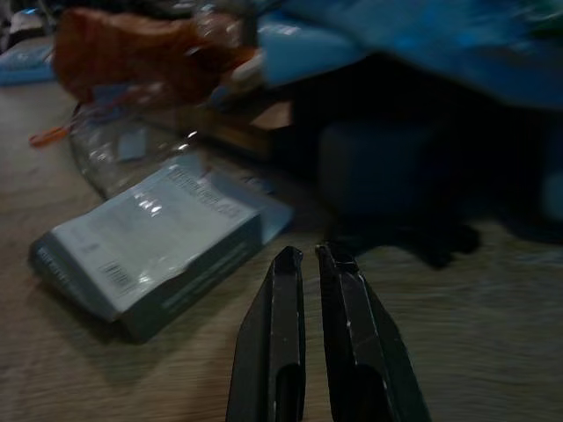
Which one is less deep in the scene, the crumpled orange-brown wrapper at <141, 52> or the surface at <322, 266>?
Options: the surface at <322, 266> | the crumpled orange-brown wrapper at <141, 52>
the surface at <322, 266>
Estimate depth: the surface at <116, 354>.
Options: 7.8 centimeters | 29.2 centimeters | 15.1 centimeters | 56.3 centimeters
15.1 centimeters
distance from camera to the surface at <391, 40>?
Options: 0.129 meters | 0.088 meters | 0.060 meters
0.129 meters
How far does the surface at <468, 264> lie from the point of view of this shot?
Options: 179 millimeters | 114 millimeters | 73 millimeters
179 millimeters
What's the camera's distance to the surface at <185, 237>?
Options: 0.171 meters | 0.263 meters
0.171 meters
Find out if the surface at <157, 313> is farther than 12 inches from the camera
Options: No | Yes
No
